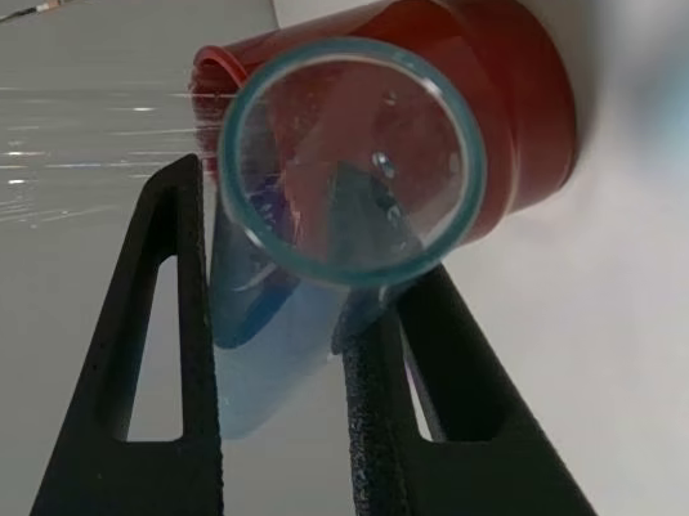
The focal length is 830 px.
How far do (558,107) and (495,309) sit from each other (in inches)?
4.33

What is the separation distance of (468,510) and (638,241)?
0.595 ft

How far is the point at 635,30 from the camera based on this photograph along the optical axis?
0.706 ft

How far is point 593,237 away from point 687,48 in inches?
2.82

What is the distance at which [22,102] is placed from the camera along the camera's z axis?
15.31 inches

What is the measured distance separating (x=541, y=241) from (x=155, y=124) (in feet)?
0.732

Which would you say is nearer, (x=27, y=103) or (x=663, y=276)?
(x=663, y=276)

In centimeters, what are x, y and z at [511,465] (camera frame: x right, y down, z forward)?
(1.5, 1.9, 8.3)

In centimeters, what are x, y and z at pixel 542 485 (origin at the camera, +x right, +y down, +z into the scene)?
(1.8, 2.1, 8.2)

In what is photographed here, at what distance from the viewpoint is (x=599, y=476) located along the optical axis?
1.005 feet

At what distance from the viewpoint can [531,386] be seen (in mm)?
330

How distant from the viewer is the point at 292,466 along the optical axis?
0.539 metres

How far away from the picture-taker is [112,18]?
398 mm

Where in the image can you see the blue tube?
(345,165)

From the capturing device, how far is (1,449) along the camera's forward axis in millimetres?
440

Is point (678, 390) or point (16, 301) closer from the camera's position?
point (678, 390)

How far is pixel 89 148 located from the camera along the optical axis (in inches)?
16.22

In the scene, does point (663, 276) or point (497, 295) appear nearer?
point (663, 276)
